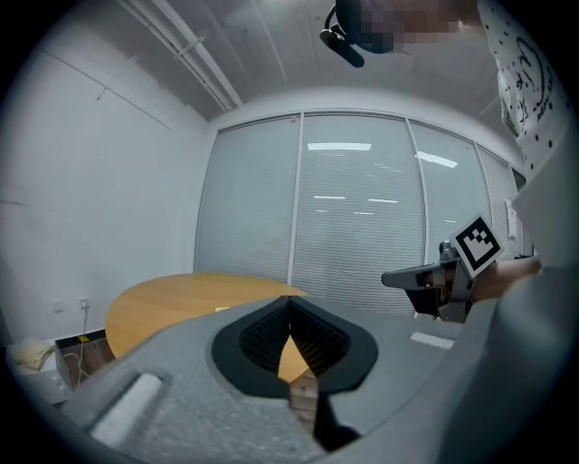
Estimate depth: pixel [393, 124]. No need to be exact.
Roughly 99 cm.
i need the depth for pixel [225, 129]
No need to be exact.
Roughly 145 cm.
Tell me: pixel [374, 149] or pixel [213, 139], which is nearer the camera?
Pixel [374, 149].
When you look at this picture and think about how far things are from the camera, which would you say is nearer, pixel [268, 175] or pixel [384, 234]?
Pixel [384, 234].
